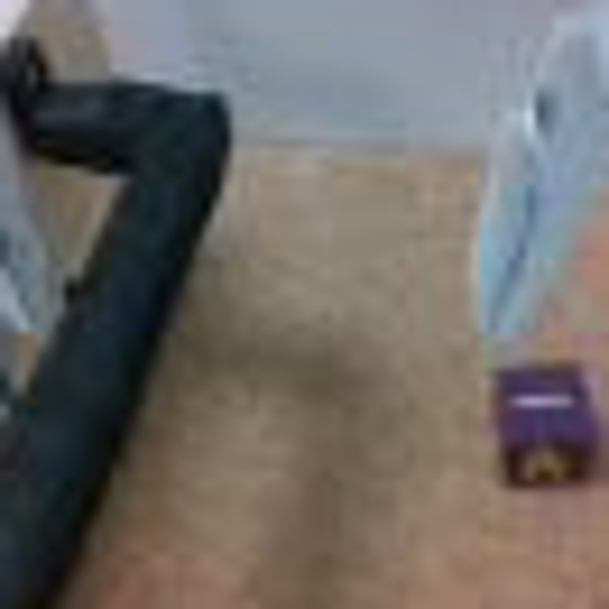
Distance from the small dark purple cube at (x=539, y=429) to the spot at (x=502, y=530), in cm? Not visible? Then just say n/a.
4.5

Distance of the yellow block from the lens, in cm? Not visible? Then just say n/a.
n/a

